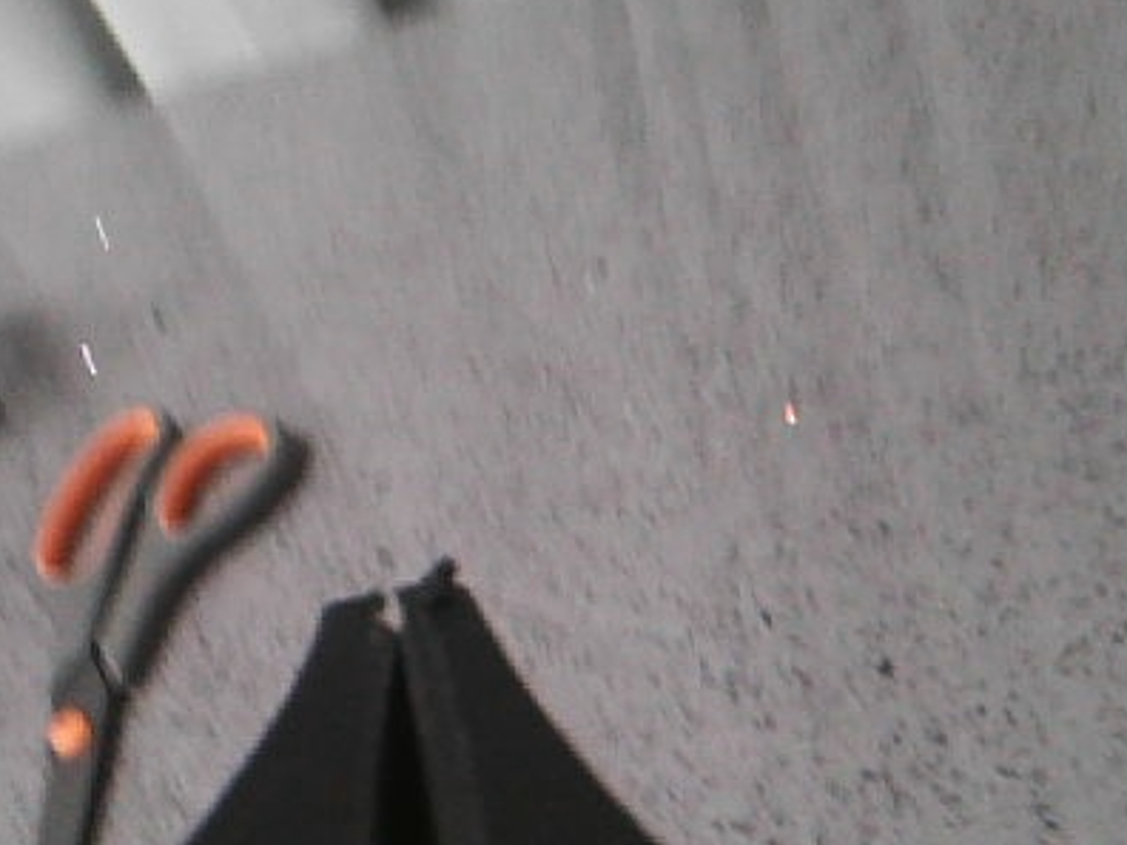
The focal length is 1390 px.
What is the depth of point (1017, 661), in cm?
26.5
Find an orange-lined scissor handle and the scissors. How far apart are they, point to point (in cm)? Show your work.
Orange-lined scissor handle: pixel (129, 433), depth ≈ 43.0 cm
Scissors: pixel (149, 496), depth ≈ 40.0 cm
Offset across the image ≈ 1.9 cm
Depth offset = 43.0 − 40.0 = 3.0 cm
Straight-line distance = √(offset across the image² + depth offset²) = √(1.9² + 3.0²) = 3.6 cm
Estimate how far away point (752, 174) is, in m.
0.433
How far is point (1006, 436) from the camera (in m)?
0.309
